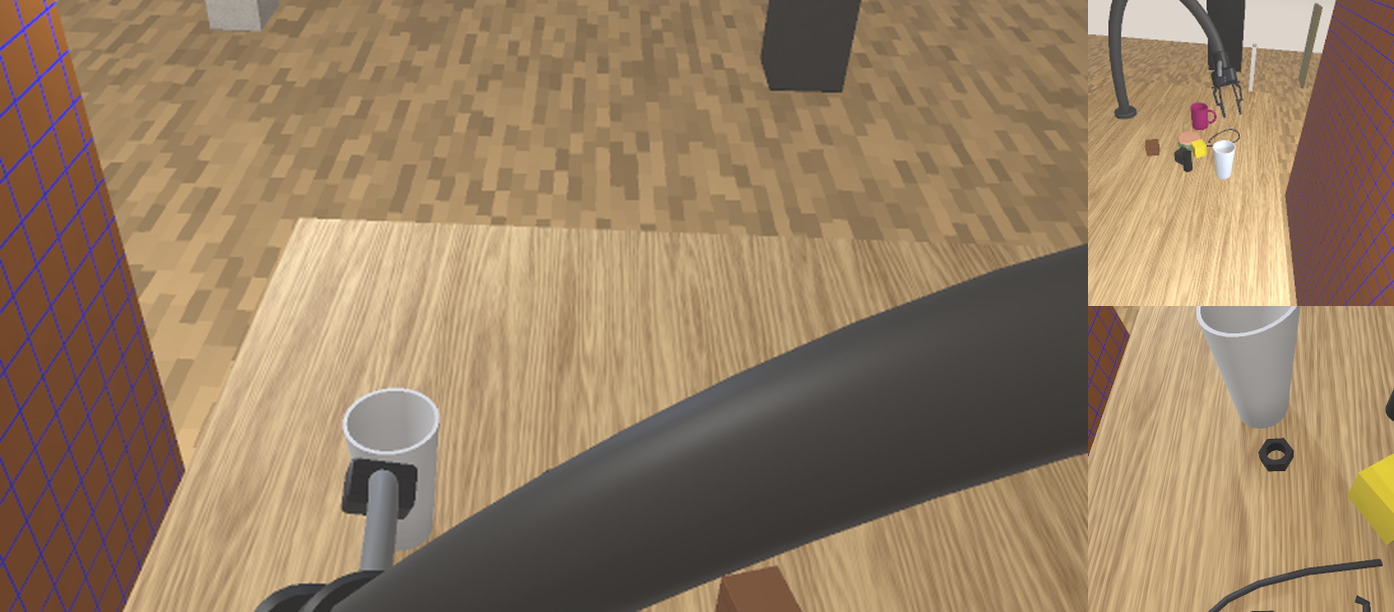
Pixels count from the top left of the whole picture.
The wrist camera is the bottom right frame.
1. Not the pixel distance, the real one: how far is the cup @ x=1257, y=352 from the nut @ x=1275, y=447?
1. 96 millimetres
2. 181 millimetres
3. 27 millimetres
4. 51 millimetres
1.
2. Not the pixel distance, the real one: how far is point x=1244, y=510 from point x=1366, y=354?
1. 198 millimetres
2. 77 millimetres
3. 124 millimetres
1.
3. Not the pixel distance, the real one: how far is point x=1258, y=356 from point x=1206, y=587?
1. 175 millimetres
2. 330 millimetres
1.
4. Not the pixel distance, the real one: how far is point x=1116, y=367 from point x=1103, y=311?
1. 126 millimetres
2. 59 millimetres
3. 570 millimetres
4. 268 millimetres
1.
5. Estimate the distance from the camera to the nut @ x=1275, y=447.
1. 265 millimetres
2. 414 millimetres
1.
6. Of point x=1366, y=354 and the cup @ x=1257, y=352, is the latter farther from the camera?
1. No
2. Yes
1.
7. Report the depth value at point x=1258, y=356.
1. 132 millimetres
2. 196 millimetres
2.
